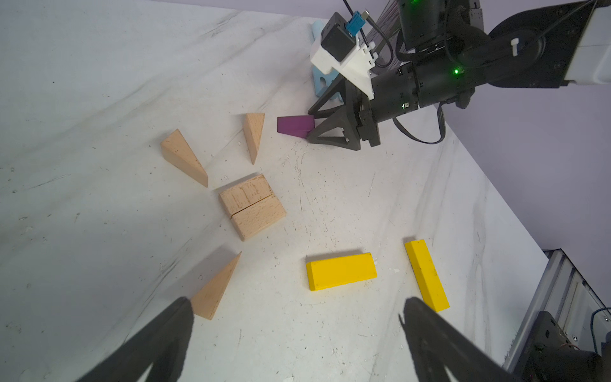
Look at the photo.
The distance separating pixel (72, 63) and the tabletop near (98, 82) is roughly 3.7 centimetres.
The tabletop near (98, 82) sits 26.0 centimetres from the camera.
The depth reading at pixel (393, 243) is 32.8 centimetres.
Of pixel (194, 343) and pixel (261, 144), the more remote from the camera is pixel (261, 144).
